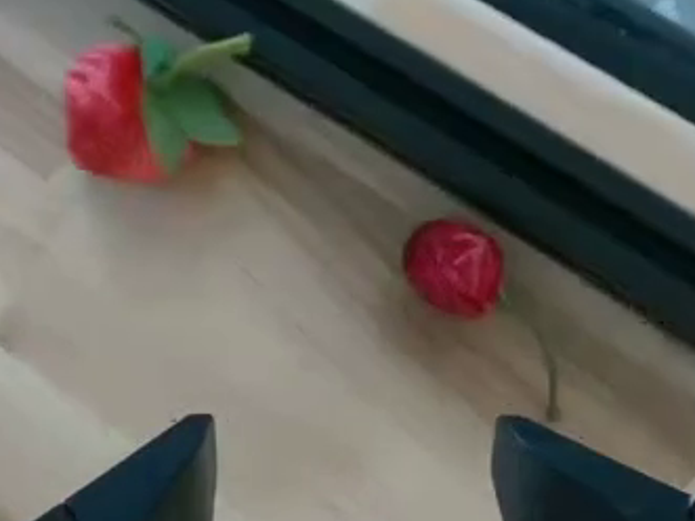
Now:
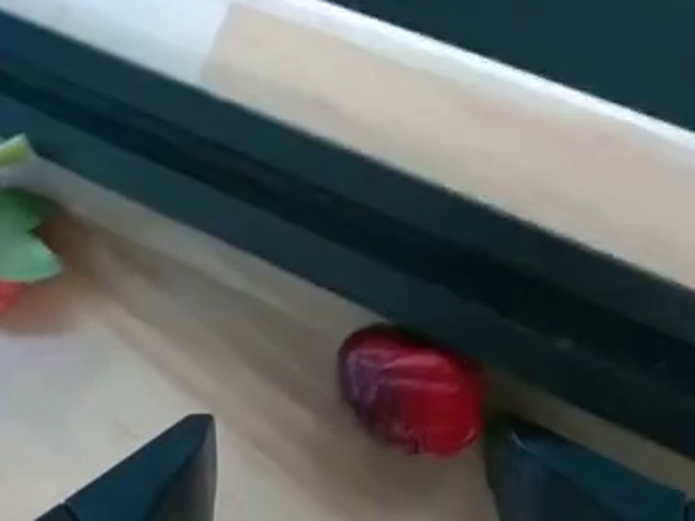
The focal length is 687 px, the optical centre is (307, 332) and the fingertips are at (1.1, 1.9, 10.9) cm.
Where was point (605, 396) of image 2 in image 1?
[624, 280]
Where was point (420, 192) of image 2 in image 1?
[525, 124]
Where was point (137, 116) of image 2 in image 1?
[329, 38]
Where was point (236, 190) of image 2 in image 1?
[392, 102]
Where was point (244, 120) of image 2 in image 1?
[405, 51]
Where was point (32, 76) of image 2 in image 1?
out of view
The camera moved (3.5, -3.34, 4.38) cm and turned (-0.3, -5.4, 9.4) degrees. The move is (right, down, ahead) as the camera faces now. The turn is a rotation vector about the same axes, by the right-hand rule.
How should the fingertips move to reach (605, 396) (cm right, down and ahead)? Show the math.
Same point in image 1: (624, 280)
Lens distortion: small
With the camera's turn undone = (624, 280) rotated by (0.3, 5.4, -9.4) degrees = (692, 215)
Parallax in y = 215 - 396 = -181 px
Pixels from centre = 215 - 332 = -117 px
Depth = (focal length × move down - pixels from centre × move ahead) / parallax = (687 × (-3.34) - (-117) × 4.38) / (-181) = (-2294.58 - (-512.46)) / (-181) = -1782.12 / (-181) = 9.8 cm
Right of the camera = (x - centre x) × depth / focal length = (605 - 307) × 9.8 / 687 = 4.3 cm
Down from the camera = (y - centre y) × depth / focal length = (396 - 332) × 9.8 / 687 = 0.9 cm
Offset = (right, down, depth) - fingertips = (4.3, 0.9, 9.8) - (1.1, 1.9, 10.9) = (3.2, -1.0, -1.1) cm
Would closing now pinch that exact spot? maybe
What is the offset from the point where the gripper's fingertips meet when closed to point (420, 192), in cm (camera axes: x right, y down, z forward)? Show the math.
Same point in image 1: (525, 124)
Lens distortion: small
With the camera's turn undone = (525, 124) rotated by (0.3, 5.4, -9.4) degrees = (560, 74)
Parallax in x = 560 - 420 = 140 px
Pixels from centre = 560 - 307 = 253 px
Depth = (focal length × move right - pixels from centre × move ahead) / parallax = (687 × 3.5 - 253 × 4.38) / 140 = (2404.5 - 1108.14) / 140 = 1296.36 / 140 = 9.3 cm
Right of the camera = (x - centre x) × depth / focal length = (420 - 307) × 9.3 / 687 = 1.5 cm
Down from the camera = (y - centre y) × depth / focal length = (192 - 332) × 9.3 / 687 = -1.9 cm
Offset = (right, down, depth) - fingertips = (1.5, -1.9, 9.3) - (1.1, 1.9, 10.9) = (0.4, -3.8, -1.6) cm
Would closing now pinch that exact spot? no
